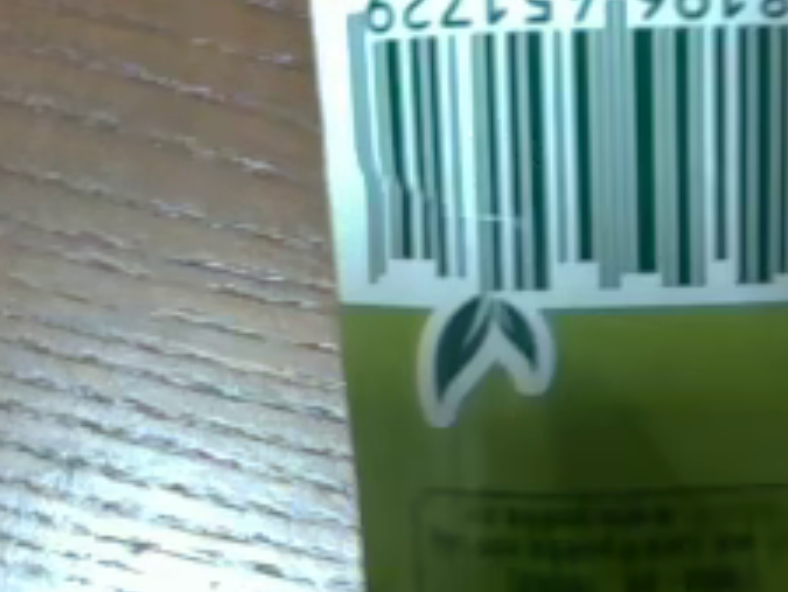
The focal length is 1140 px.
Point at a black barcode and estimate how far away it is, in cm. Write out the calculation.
Location: (614, 152)
Edges: (618, 1), (625, 281)
Span in pixels = √((625 - 618)² + (281 - 1)²) = 280 px
Real span ≈ 1.6 cm
Distance = focal length · real span / span in pixels = 1140 · 1.6 / 280 = 6.5 cm
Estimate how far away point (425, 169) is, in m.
0.068
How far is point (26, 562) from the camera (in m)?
0.130
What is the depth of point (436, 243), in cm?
6.8
